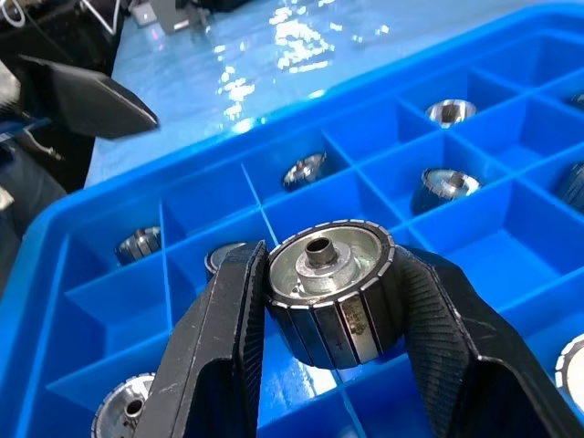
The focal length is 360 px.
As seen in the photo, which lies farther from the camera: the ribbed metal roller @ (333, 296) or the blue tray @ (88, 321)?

blue tray

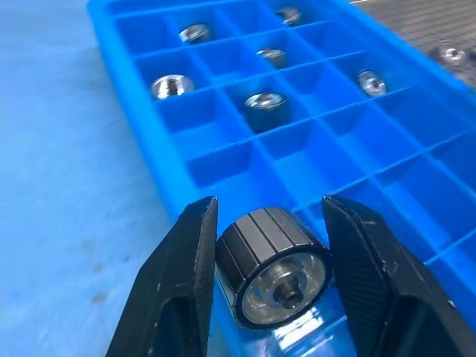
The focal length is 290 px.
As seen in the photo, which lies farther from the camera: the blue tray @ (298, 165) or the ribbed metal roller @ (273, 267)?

blue tray

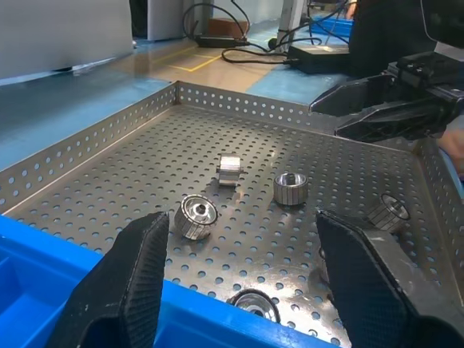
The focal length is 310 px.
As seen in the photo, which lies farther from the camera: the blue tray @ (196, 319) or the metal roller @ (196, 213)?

metal roller

